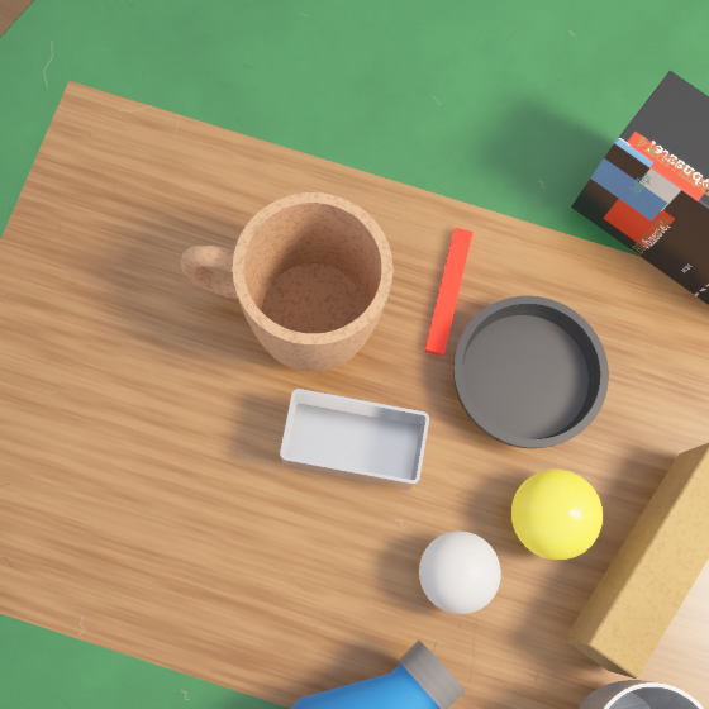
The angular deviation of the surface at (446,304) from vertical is 90°.
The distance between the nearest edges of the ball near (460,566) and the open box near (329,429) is 27 millimetres.
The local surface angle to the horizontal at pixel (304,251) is 85°.
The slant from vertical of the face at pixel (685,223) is 0°.
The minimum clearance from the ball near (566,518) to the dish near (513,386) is 11 millimetres.
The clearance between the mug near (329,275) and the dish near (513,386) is 42 millimetres.
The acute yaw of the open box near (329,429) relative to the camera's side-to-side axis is 10°.
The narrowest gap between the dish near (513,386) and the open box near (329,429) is 20 millimetres.
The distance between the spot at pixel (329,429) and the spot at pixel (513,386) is 96 millimetres.
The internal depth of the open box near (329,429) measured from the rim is 29 millimetres.
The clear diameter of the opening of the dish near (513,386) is 69 millimetres.
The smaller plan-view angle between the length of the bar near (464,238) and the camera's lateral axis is 76°.
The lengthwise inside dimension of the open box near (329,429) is 64 millimetres.
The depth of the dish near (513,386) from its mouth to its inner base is 14 millimetres.
